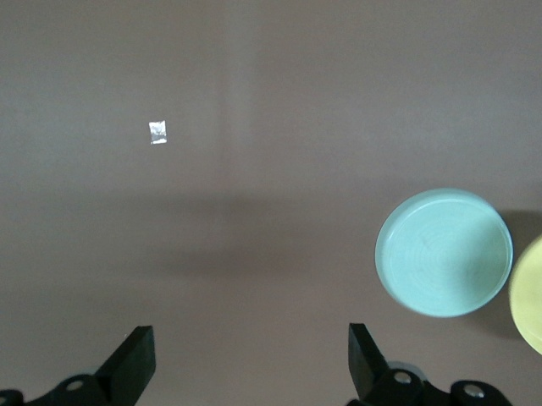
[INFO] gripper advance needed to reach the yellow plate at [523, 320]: 21.8cm
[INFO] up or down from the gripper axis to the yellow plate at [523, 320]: down
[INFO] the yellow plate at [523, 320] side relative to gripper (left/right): right
